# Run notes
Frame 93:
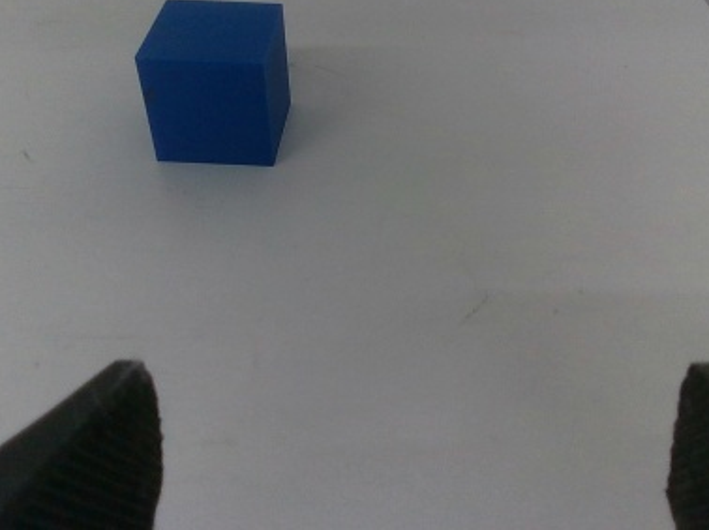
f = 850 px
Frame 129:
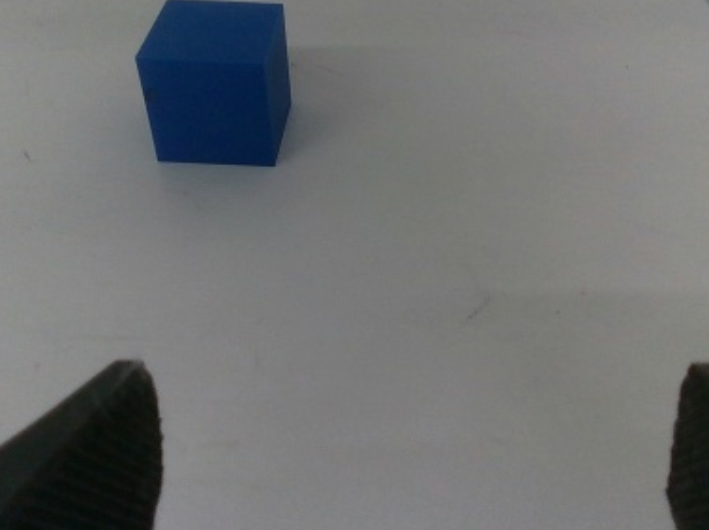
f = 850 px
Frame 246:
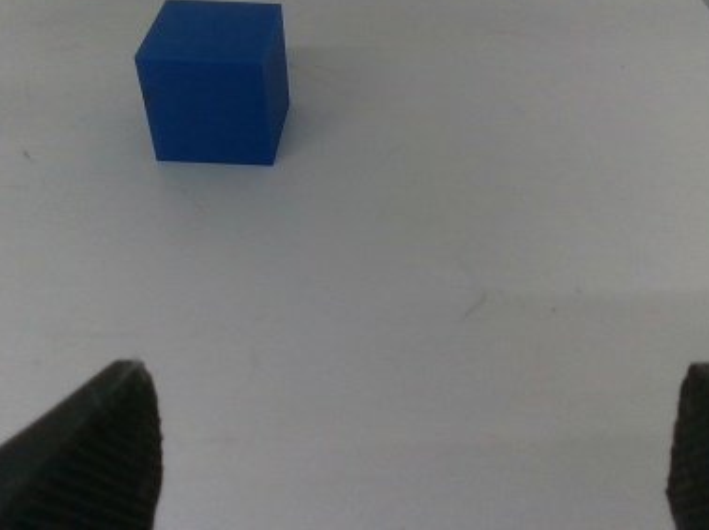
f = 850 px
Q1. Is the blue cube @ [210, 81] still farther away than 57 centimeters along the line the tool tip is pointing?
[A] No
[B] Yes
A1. [A] No

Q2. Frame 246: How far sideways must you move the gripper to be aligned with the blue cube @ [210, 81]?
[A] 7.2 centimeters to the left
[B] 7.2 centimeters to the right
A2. [A] 7.2 centimeters to the left

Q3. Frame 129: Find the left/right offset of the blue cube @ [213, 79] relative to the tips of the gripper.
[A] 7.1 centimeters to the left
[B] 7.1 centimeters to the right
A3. [A] 7.1 centimeters to the left

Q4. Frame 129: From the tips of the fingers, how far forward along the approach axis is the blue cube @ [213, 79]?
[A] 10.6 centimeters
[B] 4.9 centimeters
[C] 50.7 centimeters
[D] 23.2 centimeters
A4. [D] 23.2 centimeters

